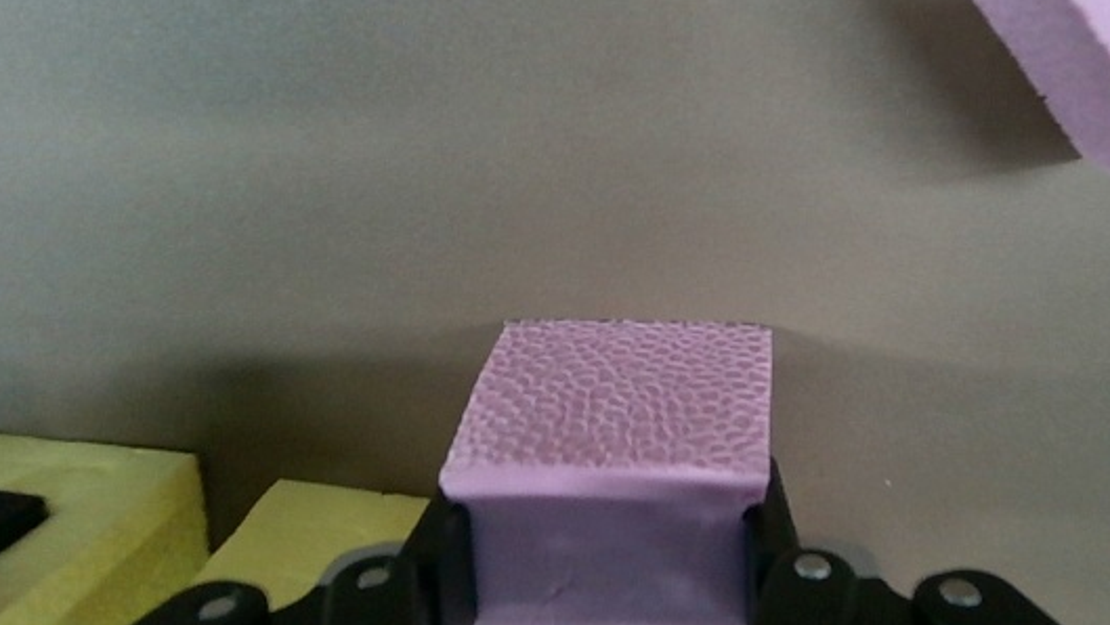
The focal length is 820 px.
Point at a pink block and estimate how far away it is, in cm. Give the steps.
Pixel: (609, 464)
Endpoints: (468, 508), (745, 508)
Apparent size = 745 - 468 = 277 px
Real size ≈ 4.5 cm
Depth = focal length * real size / apparent size = 820 * 4.5 / 277 = 13.3 cm
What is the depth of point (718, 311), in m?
0.184
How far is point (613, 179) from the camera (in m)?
0.176
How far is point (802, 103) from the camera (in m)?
0.168
